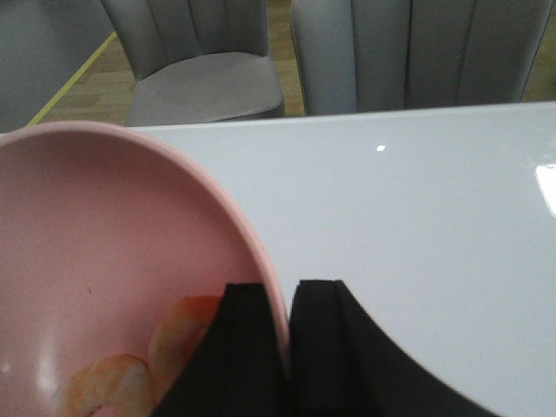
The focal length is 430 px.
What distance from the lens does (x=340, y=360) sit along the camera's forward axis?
87 millimetres

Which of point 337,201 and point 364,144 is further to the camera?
point 364,144

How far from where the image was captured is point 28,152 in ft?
0.431

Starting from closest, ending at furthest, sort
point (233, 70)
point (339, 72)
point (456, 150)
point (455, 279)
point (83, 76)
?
1. point (455, 279)
2. point (456, 150)
3. point (339, 72)
4. point (233, 70)
5. point (83, 76)

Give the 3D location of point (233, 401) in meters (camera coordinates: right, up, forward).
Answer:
(-0.007, -0.034, 0.073)

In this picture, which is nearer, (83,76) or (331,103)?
(331,103)

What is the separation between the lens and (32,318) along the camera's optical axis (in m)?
0.157

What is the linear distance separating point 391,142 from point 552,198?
0.178m

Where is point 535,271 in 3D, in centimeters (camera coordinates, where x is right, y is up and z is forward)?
(22.4, -6.3, 37.1)

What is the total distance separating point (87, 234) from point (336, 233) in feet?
1.008

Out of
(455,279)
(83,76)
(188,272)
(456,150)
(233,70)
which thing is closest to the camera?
(188,272)

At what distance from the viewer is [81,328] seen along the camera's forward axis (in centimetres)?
16.0

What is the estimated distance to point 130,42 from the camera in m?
1.348

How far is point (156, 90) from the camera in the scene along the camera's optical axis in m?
1.369

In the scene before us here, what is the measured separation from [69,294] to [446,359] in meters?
0.280

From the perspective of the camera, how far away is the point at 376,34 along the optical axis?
949mm

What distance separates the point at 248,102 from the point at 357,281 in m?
0.936

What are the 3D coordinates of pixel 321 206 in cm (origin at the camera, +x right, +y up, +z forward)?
(4.9, -0.8, 46.4)

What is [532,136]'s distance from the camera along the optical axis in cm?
49.5

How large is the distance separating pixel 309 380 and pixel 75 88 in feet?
9.559

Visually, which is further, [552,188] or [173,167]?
[552,188]

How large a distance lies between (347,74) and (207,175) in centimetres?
93.0

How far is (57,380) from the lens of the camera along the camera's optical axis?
0.156m
